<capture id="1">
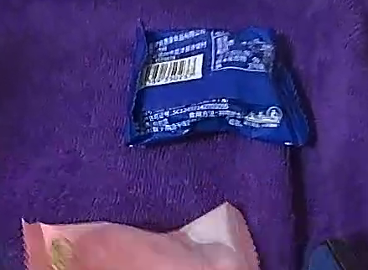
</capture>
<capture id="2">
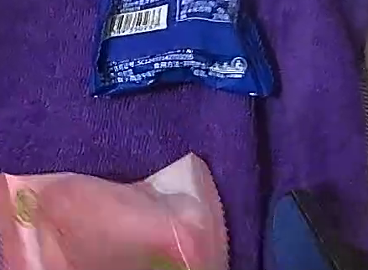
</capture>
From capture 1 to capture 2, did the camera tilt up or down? Down.
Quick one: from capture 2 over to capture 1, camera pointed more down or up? Up.
